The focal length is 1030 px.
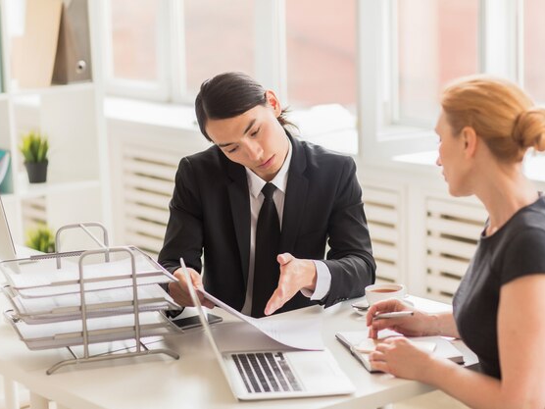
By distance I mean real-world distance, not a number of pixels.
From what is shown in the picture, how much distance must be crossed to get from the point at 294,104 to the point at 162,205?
801mm

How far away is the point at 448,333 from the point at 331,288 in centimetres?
33

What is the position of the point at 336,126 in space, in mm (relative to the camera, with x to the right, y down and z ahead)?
(269, -328, 4303)

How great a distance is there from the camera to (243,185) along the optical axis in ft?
8.23

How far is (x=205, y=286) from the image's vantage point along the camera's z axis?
2610 mm

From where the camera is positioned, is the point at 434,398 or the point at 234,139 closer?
the point at 234,139

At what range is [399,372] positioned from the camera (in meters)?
1.85

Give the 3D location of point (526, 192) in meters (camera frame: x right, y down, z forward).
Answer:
(0.45, -0.02, 1.82)

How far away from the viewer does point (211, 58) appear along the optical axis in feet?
16.9

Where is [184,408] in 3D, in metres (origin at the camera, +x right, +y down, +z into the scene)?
(-0.15, 0.35, 1.75)

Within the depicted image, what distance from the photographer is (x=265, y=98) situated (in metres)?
2.43

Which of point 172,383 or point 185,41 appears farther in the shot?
point 185,41

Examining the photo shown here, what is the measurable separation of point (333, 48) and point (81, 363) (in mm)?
2734

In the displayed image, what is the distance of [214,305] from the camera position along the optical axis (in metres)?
2.29

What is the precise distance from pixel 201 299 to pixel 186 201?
403 mm

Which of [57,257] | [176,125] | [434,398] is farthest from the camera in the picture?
[176,125]

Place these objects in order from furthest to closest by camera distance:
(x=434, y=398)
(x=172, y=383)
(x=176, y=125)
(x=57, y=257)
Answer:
(x=176, y=125) → (x=434, y=398) → (x=57, y=257) → (x=172, y=383)

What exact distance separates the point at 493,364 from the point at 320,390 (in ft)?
1.04

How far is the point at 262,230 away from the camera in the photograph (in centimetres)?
250

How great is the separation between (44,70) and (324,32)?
1237 mm

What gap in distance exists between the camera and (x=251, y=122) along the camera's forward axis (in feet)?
7.80

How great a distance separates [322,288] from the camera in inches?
89.4
